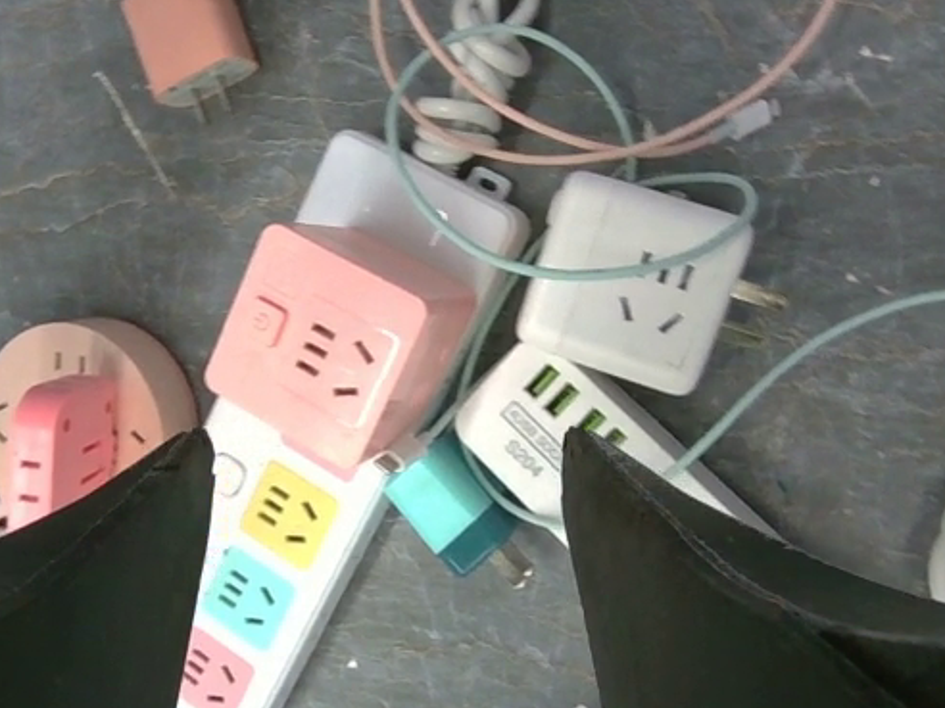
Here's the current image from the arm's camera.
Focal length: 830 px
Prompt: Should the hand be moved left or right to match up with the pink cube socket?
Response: left

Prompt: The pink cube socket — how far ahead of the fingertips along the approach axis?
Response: 8 cm

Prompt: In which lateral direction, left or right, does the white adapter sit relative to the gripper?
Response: right

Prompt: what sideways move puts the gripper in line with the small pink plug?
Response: left: 8 cm

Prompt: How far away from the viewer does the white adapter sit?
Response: 25 cm

